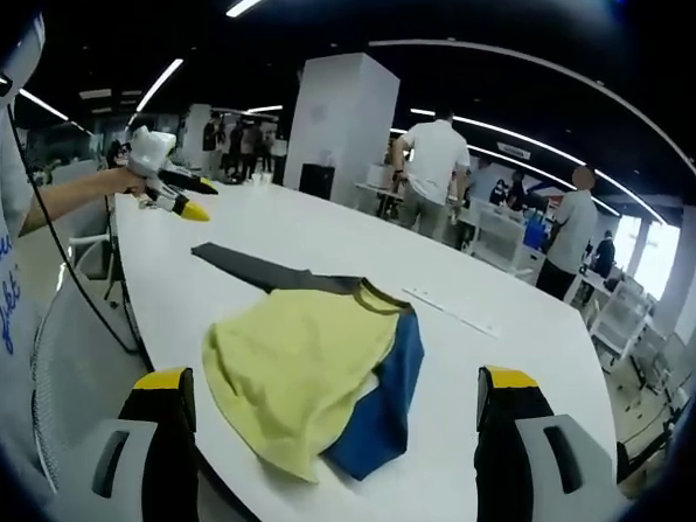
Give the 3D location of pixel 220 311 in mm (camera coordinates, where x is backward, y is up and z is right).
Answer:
(-412, -94, -238)

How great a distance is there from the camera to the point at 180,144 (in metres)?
4.403

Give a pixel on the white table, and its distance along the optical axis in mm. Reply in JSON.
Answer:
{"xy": [317, 232], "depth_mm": 908}

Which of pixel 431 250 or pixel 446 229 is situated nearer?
pixel 431 250

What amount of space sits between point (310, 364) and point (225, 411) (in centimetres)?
14.4

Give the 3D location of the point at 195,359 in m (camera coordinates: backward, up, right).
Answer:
(-0.298, -0.148, -0.227)

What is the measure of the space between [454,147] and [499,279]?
143.5 cm

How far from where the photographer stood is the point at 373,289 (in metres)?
0.575

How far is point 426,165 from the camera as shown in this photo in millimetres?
1906

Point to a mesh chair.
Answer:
(70, 368)

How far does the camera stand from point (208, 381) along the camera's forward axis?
271mm

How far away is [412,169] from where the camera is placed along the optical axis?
1.971 meters

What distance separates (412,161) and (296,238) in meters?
1.564

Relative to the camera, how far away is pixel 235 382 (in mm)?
276

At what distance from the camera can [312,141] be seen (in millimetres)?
2996

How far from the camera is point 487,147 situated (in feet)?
15.977

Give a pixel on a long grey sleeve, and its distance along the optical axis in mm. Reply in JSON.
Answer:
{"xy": [252, 269], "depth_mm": 565}

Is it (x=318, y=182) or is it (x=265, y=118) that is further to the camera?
(x=265, y=118)

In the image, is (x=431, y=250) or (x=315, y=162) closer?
(x=431, y=250)

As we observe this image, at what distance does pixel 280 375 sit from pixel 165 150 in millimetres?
395

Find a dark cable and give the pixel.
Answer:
[67, 263]

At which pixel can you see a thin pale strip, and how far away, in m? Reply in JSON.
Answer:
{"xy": [449, 311], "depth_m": 0.582}
